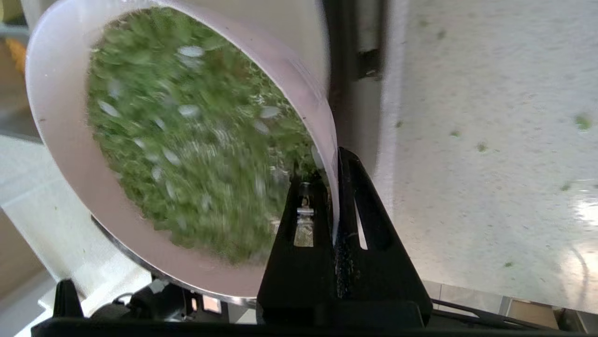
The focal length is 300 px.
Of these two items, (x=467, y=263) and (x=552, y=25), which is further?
(x=467, y=263)

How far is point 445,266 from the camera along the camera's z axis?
0.414 meters

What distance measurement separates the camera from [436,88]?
1.064 ft

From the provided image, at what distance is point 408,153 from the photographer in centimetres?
37.0

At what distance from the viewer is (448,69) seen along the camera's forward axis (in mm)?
312

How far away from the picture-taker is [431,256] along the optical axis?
0.419 m

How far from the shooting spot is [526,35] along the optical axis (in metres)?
0.275

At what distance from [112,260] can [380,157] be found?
673mm

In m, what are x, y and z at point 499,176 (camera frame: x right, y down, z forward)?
(0.224, 0.010, 0.340)

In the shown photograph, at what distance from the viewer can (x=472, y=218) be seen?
0.374 metres

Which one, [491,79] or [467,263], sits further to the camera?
[467,263]

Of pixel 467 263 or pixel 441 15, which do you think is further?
pixel 467 263

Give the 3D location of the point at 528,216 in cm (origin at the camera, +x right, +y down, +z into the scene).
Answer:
(26.2, 5.5, 34.6)

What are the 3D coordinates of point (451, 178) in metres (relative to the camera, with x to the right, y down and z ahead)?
(0.181, 0.012, 0.363)

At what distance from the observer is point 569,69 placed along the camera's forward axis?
0.275 meters

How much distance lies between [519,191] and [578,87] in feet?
0.389

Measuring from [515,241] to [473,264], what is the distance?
0.195 feet

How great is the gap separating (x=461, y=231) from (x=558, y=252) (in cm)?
10.1

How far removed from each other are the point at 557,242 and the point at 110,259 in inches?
33.02

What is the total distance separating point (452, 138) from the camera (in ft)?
1.123

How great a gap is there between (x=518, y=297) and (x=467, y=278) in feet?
0.197
